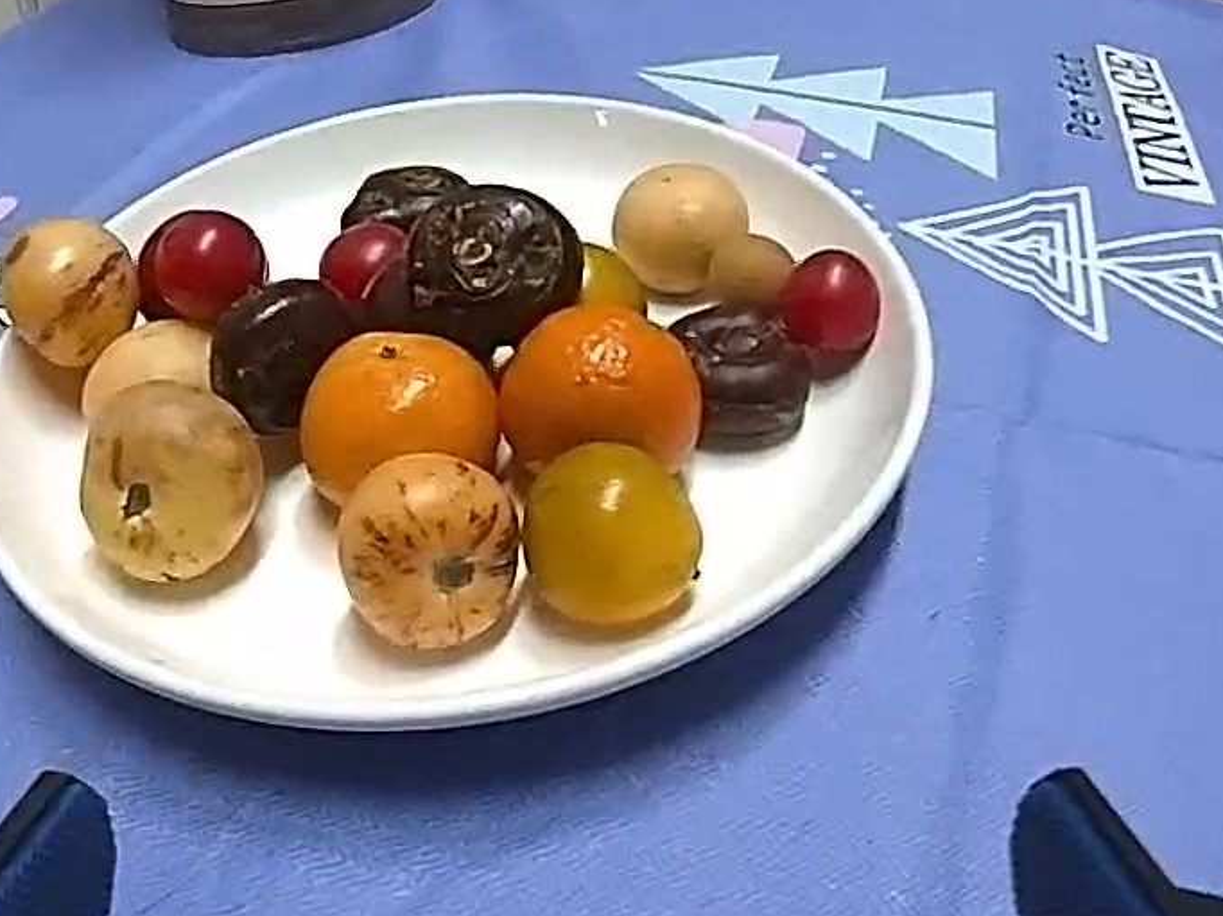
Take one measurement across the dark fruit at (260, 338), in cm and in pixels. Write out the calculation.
Physical span ≈ 2.7 cm
Opposite edges: (223, 315), (316, 373)
Apparent span = √((316 - 223)² + (373 - 315)²) = 110 px
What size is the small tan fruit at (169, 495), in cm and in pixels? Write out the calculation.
Physical span ≈ 4.5 cm
Opposite edges: (156, 581), (187, 388)
Apparent span = √((187 - 156)² + (581 - 388)²) = 195 px
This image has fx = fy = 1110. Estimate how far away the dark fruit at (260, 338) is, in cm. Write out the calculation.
Distance = focal length × physical span / apparent span = 1110 × 2.7 / 110 = 27.2 cm
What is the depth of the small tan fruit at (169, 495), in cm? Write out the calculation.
Distance = focal length × physical span / apparent span = 1110 × 4.5 / 195 = 25.6 cm
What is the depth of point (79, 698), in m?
0.240
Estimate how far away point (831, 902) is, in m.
0.198
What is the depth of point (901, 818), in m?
0.210
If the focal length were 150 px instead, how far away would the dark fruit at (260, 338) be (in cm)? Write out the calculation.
Distance = focal length × physical span / apparent span = 150 × 2.7 / 110 = 3.7 cm
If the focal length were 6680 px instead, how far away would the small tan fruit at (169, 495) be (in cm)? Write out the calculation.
Distance = focal length × physical span / apparent span = 6680 × 4.5 / 195 = 154.2 cm
